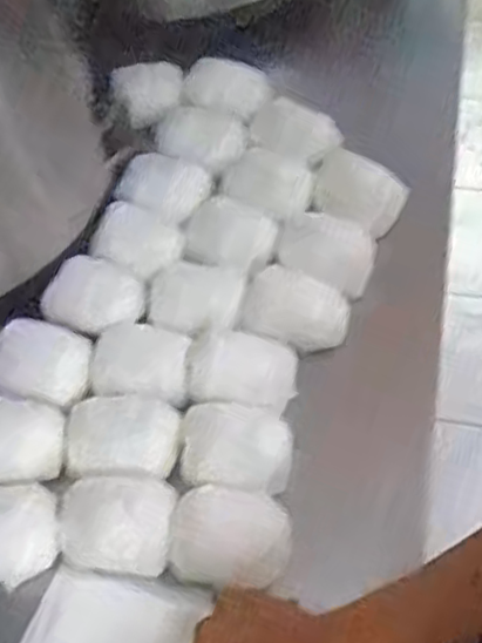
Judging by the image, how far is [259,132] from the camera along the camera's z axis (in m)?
0.791

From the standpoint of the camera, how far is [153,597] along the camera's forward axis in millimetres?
591

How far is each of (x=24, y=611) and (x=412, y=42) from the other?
82.3 centimetres

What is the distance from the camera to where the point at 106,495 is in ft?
2.020

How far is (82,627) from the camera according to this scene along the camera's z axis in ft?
1.936

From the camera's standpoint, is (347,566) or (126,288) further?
(126,288)

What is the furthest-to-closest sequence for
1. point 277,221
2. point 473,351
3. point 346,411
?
1. point 473,351
2. point 277,221
3. point 346,411

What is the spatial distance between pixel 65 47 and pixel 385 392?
0.402m

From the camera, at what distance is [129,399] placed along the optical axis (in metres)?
0.654

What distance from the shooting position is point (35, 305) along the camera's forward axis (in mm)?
704

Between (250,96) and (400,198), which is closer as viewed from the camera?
(400,198)

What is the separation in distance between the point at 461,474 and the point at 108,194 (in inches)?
34.68

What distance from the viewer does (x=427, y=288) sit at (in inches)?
28.44

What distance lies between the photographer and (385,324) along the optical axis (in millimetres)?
704

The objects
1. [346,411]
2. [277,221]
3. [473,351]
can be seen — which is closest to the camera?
[346,411]

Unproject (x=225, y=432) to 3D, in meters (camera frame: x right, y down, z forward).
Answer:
(-0.012, 0.090, 0.640)

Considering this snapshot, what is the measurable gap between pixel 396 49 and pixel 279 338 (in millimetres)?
552

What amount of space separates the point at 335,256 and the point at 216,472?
0.229 meters

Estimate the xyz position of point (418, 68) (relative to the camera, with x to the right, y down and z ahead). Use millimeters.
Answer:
(243, -347, 1058)

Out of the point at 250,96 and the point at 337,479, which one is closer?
the point at 337,479

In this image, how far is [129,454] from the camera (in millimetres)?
629

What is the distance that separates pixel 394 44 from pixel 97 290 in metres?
0.577

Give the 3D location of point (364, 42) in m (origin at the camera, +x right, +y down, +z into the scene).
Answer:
(0.168, -0.379, 1.055)
